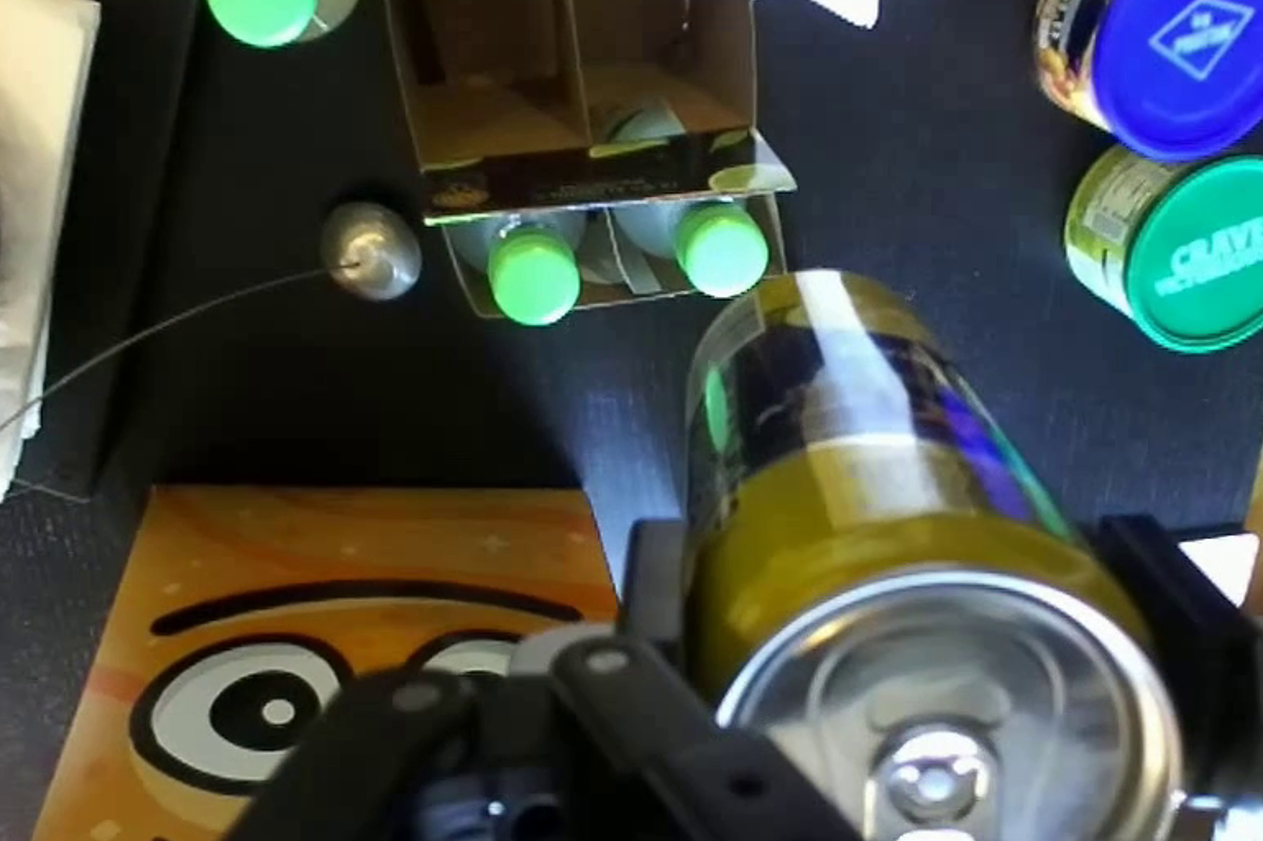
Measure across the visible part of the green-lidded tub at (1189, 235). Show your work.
Physical size: about 8.4 cm
Edges: (1183, 352), (1195, 163)
Size in pixels = sqrt((1195 - 1183)^2 + (352 - 163)^2) = 189 px
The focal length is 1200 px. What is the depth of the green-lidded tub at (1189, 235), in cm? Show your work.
Depth = focal length * physical size / size in pixels = 1200 * 8.4 / 189 = 53.3 cm
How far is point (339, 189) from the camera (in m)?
0.49
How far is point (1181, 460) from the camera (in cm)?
64.7
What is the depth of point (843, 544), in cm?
13.7
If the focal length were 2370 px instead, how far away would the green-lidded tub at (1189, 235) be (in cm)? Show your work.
Depth = focal length * physical size / size in pixels = 2370 * 8.4 / 189 = 105.3 cm
